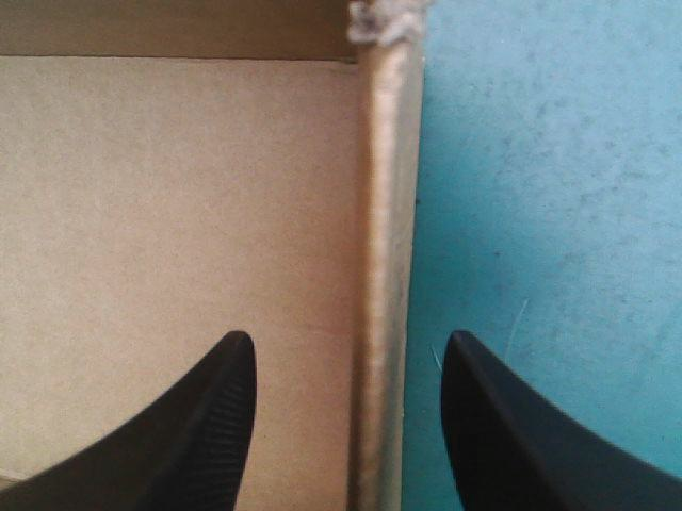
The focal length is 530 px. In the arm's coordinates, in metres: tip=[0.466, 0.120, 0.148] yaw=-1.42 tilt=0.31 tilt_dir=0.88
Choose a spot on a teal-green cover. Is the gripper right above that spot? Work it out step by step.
Teal-green cover: pixel (548, 234)
Going straight down, the gripper lands at: (381, 301)
Offset right in the image ≈ 0.053 m
Offset up in the image ≈ 0.025 m
Image right, in the arm's axes = (cos(yaw), sin(yaw)) = (cos(-1.42), sin(-1.42)) = (0.150, -0.989)
Image up, in the arm's axes = (-sin(yaw), cos(yaw)) = (0.989, 0.150)
Move = offset right × image right + offset up × image up = 0.053 × (0.150, -0.989) + 0.025 × (0.989, 0.150) = (0.033, -0.049) m
New position = tip + move = (0.466, 0.120) + (0.033, -0.049) = (0.499, 0.071) m
Length of the move = √(0.033² + (-0.049)²) = 0.059 m
Lined up (within 0.02 m)? 0.059 ≥ 0.02, so no
